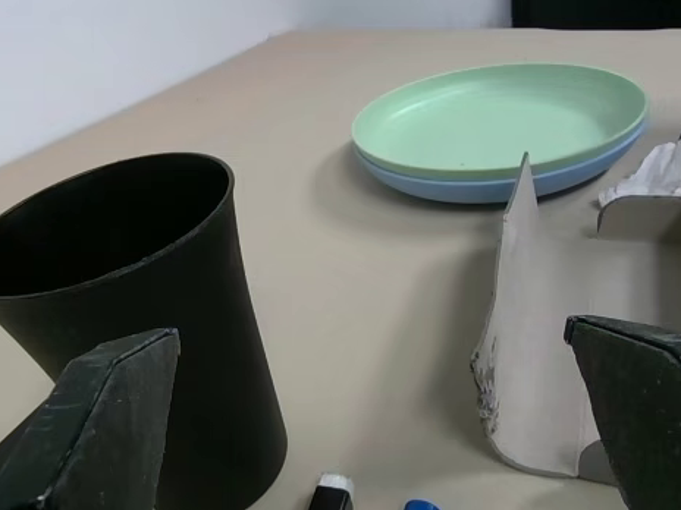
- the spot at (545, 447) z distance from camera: 21.3 cm
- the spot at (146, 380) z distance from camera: 8.5 cm
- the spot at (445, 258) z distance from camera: 31.8 cm
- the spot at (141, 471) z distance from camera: 8.0 cm
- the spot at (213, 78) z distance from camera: 70.0 cm
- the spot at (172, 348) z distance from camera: 10.1 cm
